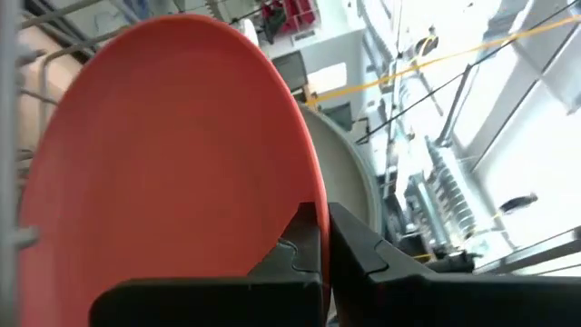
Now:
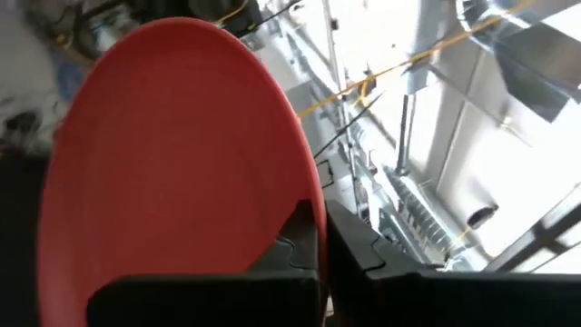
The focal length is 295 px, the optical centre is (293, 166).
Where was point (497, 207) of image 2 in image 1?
[535, 198]
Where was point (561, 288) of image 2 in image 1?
on the gripper
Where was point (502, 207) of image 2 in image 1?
[540, 199]
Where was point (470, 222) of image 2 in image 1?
[503, 208]
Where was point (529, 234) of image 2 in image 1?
[568, 235]
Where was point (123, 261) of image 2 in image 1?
hidden
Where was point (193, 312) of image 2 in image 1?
on the gripper
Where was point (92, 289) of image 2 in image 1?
hidden
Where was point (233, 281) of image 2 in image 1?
on the gripper
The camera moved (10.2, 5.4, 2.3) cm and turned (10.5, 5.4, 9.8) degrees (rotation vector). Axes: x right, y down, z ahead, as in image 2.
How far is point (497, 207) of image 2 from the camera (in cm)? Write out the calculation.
In image 1: (535, 198)
Lens distortion: small
Corrected for the turn = (535, 198) rotated by (-10.5, -5.4, -9.8) degrees = (503, 212)
Shift in x = 503 - 497 = 6 px, too small to triangulate
Depth by eye ≈ 309.6 cm
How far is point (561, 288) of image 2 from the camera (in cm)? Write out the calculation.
In image 1: it moves with the camera, so can't triangulate
Depth by eye ≈ 3.6 cm
